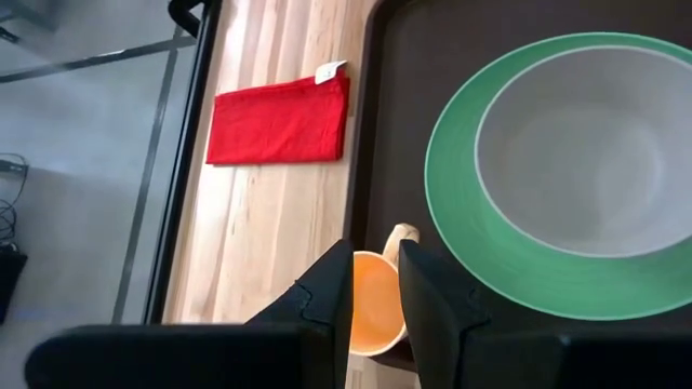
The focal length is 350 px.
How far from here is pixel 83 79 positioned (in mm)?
2354

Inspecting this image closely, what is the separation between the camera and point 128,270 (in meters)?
1.792

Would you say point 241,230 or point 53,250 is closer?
point 241,230

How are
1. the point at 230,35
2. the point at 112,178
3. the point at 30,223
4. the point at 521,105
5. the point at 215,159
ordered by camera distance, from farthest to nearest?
the point at 30,223 > the point at 112,178 > the point at 230,35 > the point at 215,159 > the point at 521,105

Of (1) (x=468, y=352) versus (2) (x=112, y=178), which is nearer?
(1) (x=468, y=352)

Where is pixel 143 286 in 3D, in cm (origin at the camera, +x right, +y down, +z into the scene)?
(-101.8, 44.1, 172.2)

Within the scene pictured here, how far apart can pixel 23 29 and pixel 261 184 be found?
3722 millimetres

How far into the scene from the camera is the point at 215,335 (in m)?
0.035

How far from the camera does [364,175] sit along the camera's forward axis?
0.410 metres

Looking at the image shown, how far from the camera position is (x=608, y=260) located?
11.82 inches

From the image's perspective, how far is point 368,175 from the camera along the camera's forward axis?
0.413 meters

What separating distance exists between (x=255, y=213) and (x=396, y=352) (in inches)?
10.02

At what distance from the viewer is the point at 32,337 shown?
6.517 feet

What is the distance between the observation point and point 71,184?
2149mm

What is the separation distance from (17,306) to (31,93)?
5.128ft

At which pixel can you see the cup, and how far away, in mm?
[372, 308], 322 mm

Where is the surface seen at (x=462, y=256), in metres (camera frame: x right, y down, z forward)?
(0.105, 0.054, 0.324)

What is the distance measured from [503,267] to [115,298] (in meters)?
2.039
